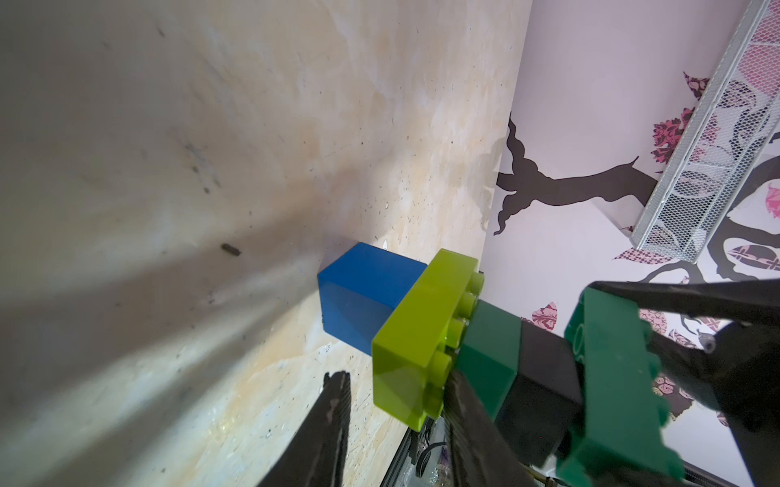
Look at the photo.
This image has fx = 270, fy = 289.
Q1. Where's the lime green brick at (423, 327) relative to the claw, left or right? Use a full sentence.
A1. To reach the lime green brick at (423, 327), the hand has to go right.

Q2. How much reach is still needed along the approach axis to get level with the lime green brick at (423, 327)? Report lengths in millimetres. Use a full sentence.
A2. The approach-axis offset between the TCP and the lime green brick at (423, 327) is 7 millimetres.

